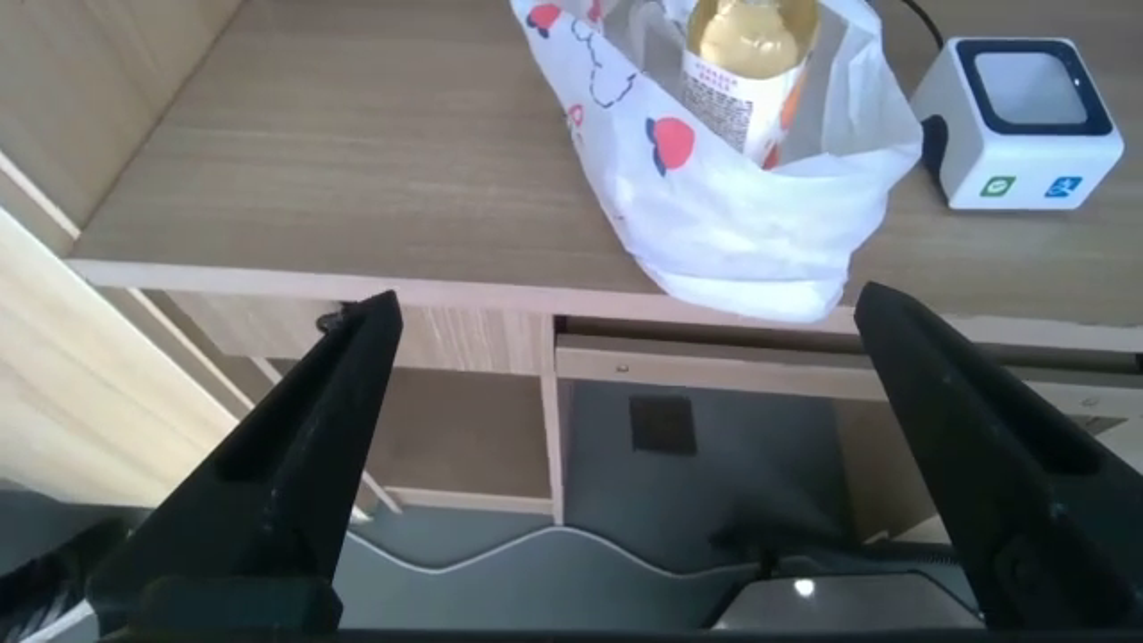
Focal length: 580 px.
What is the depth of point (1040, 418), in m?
0.087
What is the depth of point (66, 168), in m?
0.378
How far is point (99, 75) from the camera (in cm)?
39.7
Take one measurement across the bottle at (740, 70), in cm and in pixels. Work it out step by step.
Physical size ≈ 6.4 cm
Edges: (685, 55), (800, 87)
Apparent size = √((800 - 685)² + (87 - 55)²) = 119 px
